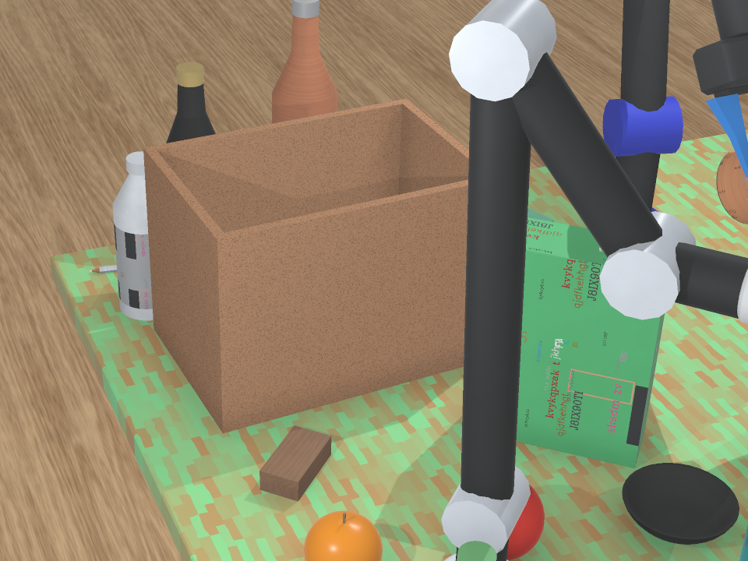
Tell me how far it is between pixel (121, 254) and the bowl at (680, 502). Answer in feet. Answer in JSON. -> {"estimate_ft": 2.1}
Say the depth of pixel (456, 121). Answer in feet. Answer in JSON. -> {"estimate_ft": 13.6}
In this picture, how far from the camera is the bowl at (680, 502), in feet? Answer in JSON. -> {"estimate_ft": 4.3}
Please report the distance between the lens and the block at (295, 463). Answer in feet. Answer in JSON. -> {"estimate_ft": 4.3}
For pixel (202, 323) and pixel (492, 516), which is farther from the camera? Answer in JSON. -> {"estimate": "pixel (202, 323)"}
